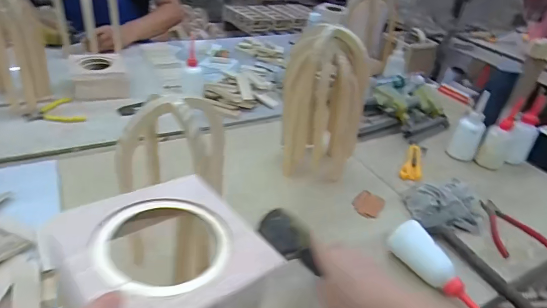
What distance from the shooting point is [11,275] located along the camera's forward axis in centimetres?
47.4

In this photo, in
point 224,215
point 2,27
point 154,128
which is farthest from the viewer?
point 2,27

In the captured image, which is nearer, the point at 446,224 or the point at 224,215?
the point at 224,215

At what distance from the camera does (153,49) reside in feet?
4.109

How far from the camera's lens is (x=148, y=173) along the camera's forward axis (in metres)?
0.557

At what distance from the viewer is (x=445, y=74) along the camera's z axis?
7.488 feet

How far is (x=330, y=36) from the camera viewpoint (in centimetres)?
60.8

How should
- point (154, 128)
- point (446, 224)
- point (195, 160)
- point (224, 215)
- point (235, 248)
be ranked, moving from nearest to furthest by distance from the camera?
point (235, 248) → point (224, 215) → point (195, 160) → point (154, 128) → point (446, 224)

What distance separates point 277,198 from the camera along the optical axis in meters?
0.678

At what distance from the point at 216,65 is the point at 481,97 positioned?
824mm

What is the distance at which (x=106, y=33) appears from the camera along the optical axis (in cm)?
115.1

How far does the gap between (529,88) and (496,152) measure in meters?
0.277

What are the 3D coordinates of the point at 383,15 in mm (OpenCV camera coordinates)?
(377, -473, 1233)

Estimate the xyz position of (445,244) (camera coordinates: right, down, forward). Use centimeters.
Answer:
(30.0, 15.8, 62.9)

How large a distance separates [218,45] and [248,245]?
1.190 metres

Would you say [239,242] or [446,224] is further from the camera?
[446,224]

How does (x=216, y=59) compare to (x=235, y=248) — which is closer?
(x=235, y=248)

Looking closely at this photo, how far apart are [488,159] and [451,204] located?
274 mm

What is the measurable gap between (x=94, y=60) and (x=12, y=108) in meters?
0.230

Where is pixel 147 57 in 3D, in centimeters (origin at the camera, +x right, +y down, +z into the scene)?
(-41.5, -31.7, 118.6)

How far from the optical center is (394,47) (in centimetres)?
123.8

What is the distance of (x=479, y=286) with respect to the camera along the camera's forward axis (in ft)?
1.919

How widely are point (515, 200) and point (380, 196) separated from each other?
0.389m
